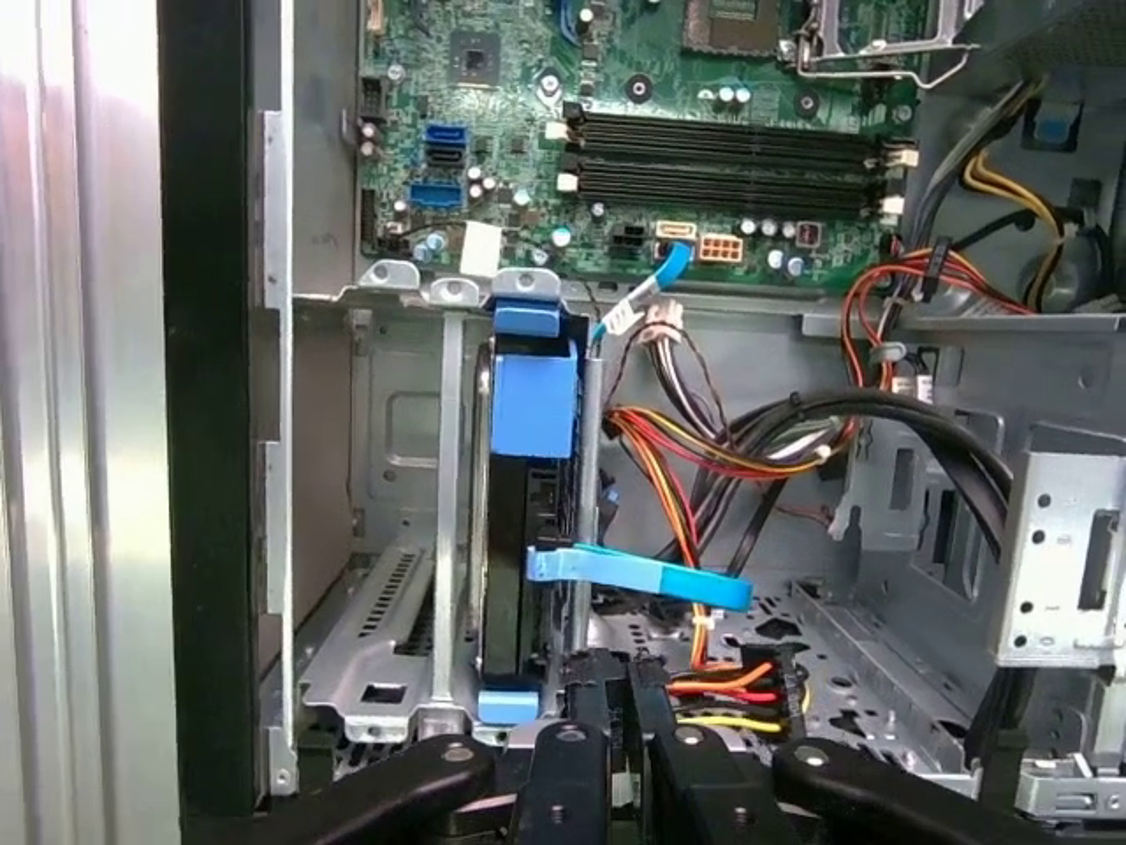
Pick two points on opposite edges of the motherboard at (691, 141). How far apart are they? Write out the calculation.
Physical size ≈ 23.6 cm
Edge pixels: (358, 129), (912, 149)
Apparent size = √((912 - 358)² + (149 - 129)²) = 554 px
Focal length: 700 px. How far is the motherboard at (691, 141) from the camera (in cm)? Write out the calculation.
Depth = focal length · physical size / apparent size = 700 · 23.6 / 554 = 29.8 cm
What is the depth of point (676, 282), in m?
0.323
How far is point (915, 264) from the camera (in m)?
0.290
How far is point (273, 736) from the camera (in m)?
0.181
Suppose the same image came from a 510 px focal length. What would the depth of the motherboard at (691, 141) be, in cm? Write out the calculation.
Depth = focal length · physical size / apparent size = 510 · 23.6 / 554 = 21.7 cm
